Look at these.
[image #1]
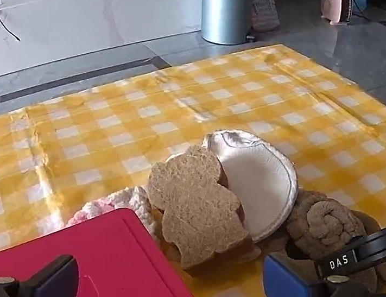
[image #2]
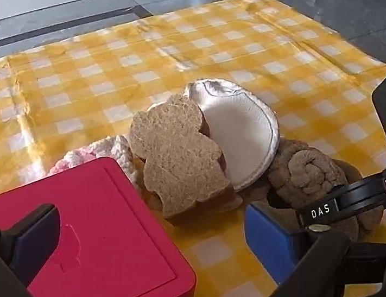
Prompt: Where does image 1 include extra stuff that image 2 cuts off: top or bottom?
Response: top

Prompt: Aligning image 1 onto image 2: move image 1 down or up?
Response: up

